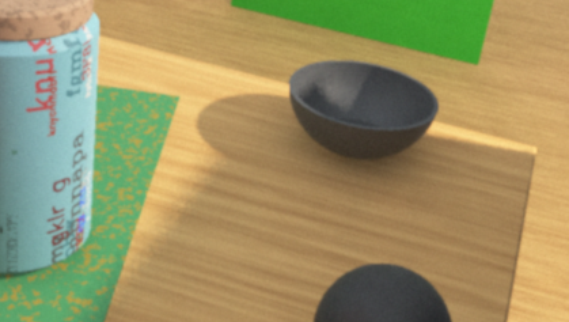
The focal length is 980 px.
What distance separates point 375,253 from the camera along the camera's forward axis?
584mm

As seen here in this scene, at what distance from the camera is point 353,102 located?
0.724m

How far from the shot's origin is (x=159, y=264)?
21.57 inches

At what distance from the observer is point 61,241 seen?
52.0 cm

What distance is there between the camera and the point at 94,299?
1.680 feet

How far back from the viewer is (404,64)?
2.842m

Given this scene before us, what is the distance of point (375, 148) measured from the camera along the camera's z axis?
64.7cm

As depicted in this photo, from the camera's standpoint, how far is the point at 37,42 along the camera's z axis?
456 millimetres

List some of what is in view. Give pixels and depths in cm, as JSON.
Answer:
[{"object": "bowl", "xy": [361, 105], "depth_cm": 72.4}, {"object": "jar", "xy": [10, 112], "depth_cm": 46.5}]
